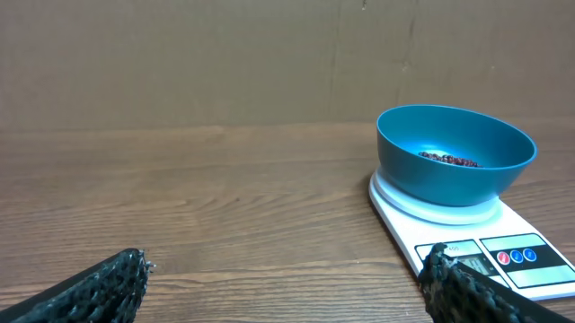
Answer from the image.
Is the scale at <498, 245> to your left, gripper-wise? -> no
sideways offset the blue bowl at <442, 130> vs gripper
Tell me briefly. -> Something like 217 millimetres right.
how far till the fingertips are even with the blue bowl at <442, 130>
Tell me briefly. -> Something like 319 millimetres.
How far forward along the gripper's pointing direction does the scale at <498, 245> sit relative to the gripper's fingertips? Tell me briefly. -> Close to 156 millimetres.
